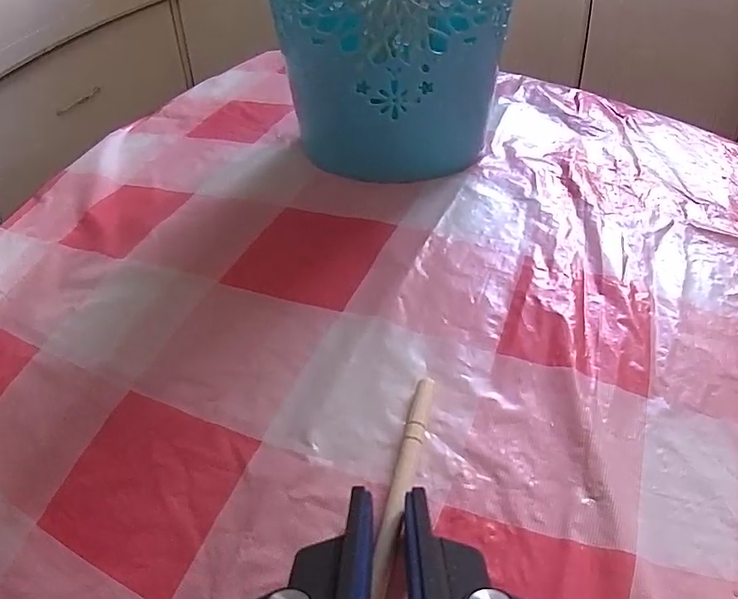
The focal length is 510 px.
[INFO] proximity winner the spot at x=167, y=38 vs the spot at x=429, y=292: The spot at x=429, y=292
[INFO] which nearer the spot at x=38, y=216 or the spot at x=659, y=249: The spot at x=659, y=249
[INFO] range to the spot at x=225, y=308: 7.3in
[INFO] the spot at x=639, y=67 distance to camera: 34.6in
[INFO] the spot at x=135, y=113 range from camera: 50.9in
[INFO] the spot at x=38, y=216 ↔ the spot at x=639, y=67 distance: 42.2in
